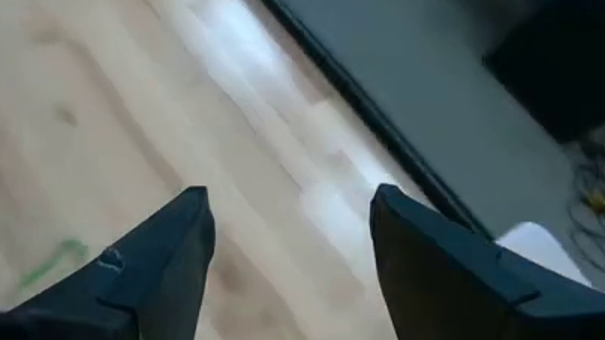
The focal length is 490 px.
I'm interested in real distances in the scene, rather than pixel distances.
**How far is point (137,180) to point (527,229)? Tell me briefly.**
The distance of point (137,180) from point (527,229) is about 33.0 centimetres.

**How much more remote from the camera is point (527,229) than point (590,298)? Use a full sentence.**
With point (590,298) set to zero depth, point (527,229) sits at 37.5 centimetres.

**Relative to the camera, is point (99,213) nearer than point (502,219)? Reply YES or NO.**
YES

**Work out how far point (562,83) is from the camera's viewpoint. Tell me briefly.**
Point (562,83) appears at a camera distance of 245.3 centimetres.

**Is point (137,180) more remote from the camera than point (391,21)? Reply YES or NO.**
NO

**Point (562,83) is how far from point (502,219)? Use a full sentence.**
The actual distance between point (502,219) and point (562,83) is close to 90.3 centimetres.

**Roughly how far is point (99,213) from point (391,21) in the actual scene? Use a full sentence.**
The actual distance between point (99,213) and point (391,21) is close to 224.9 centimetres.

